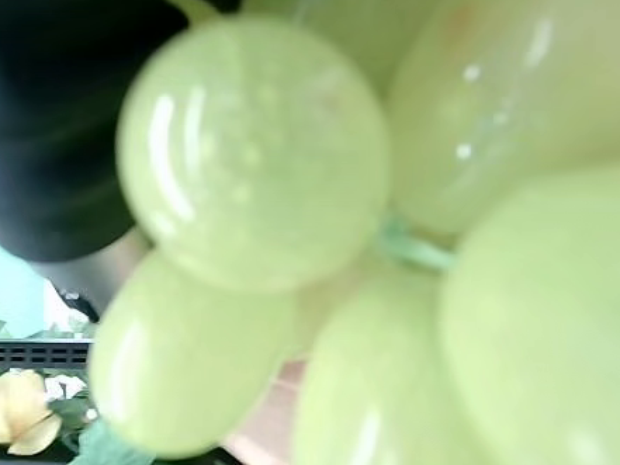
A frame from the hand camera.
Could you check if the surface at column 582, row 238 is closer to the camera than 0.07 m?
Yes.
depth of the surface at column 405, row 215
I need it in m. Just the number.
0.063
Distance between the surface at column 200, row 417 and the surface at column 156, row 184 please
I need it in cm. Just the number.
3.9
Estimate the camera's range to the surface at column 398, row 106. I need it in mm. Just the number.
61
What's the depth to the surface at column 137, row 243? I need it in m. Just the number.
0.079
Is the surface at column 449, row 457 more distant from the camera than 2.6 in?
No.
